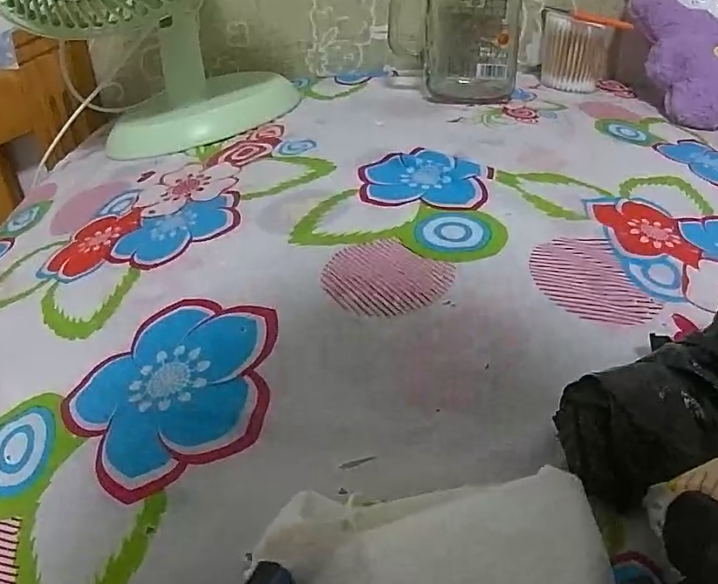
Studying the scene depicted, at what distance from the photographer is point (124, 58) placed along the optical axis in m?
0.513

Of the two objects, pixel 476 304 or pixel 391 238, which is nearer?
pixel 476 304

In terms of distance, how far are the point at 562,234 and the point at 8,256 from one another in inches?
13.06

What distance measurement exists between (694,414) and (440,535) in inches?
2.97

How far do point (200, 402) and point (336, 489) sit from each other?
0.060m

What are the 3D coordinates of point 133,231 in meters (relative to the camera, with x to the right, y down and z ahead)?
(-0.128, -0.040, 0.287)

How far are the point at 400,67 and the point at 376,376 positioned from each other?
44.4cm

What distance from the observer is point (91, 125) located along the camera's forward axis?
515mm

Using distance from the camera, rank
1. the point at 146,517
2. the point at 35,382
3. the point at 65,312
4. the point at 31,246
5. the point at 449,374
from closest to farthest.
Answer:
the point at 146,517 < the point at 449,374 < the point at 35,382 < the point at 65,312 < the point at 31,246

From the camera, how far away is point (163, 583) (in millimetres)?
122

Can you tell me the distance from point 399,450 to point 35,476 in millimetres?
128

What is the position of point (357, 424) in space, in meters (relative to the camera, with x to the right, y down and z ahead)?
(-0.001, 0.040, 0.159)

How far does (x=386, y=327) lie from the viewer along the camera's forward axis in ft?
0.636

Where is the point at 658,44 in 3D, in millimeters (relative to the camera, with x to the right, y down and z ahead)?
(256, -253, 412)

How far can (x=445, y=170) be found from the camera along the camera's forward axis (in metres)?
0.302

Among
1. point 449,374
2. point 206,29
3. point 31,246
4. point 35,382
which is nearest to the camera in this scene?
point 449,374

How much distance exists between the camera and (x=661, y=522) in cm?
10.3

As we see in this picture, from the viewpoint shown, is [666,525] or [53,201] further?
[53,201]

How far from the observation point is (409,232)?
24.8 centimetres

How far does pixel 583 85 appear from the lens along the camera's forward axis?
0.460 metres

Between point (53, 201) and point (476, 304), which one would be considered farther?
point (53, 201)

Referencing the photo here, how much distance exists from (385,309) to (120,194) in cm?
23.5

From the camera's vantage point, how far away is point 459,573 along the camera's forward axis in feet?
0.309
